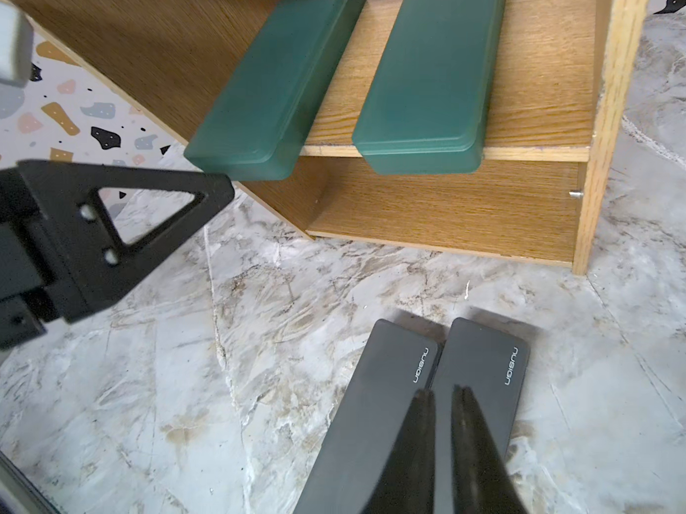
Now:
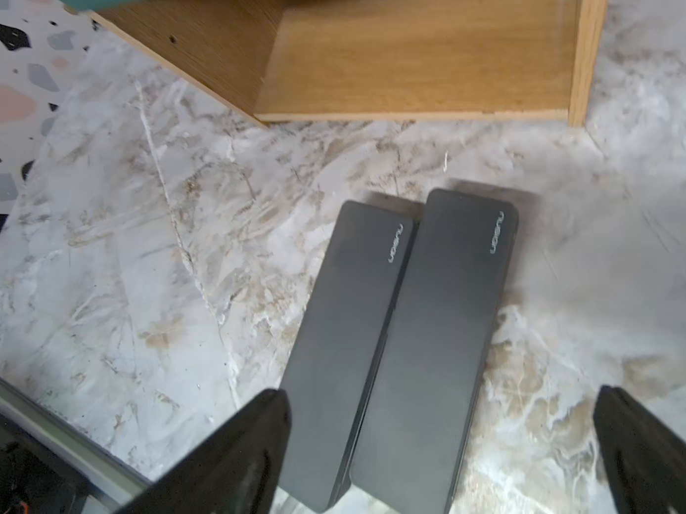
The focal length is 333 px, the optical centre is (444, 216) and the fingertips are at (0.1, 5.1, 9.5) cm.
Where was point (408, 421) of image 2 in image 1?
out of view
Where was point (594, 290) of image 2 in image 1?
[598, 430]
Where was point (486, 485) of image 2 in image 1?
out of view
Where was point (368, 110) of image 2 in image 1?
[404, 240]
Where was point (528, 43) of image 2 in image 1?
[540, 202]
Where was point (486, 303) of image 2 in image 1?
[500, 433]
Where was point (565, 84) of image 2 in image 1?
[570, 241]
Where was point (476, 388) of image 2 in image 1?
out of view
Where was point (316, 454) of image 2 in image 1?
out of view
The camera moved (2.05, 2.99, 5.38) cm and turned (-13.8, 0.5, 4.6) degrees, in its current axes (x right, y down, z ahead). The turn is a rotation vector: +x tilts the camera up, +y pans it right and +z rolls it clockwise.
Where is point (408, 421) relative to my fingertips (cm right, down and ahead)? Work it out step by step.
Same point in image 1: out of view, so can't triangulate
Depth ~ 21.7 cm
Right of the camera ~ -2.3 cm
Down from the camera ~ 12.5 cm
From the fingertips = (right, down, depth) - fingertips = (-2.3, 12.5, 21.7) - (0.1, 5.1, 9.5) = (-2.4, 7.4, 12.2) cm
If I closed now, would that point be between the fingertips? no
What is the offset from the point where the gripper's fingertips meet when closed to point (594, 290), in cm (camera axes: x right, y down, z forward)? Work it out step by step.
Same point in image 1: (598, 430)
Lens distortion: small, but non-square pixels can throw off triangulation
Depth ~ 22.7 cm
Right of the camera ~ 10.3 cm
Down from the camera ~ 4.8 cm
From the fingertips = (right, down, depth) - fingertips = (10.3, 4.8, 22.7) - (0.1, 5.1, 9.5) = (10.2, -0.3, 13.2) cm
If I closed now, would that point be between the fingertips? no
